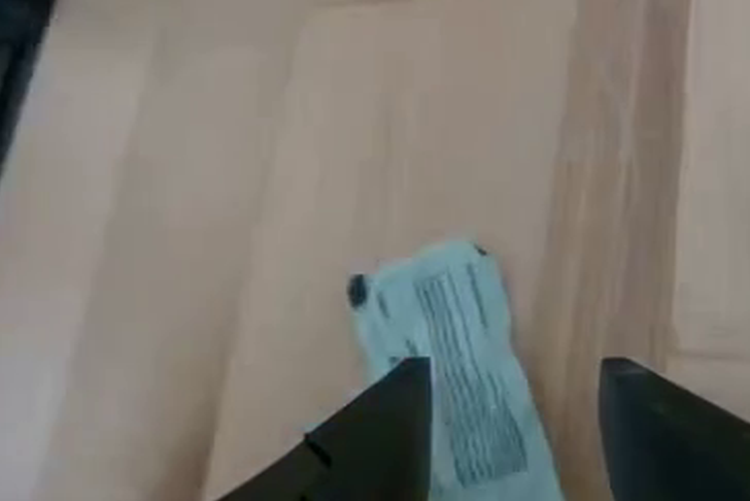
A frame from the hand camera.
fingertips to the Stevia packet: Left 0.3in, then down 0.4in, then forward 0.7in.
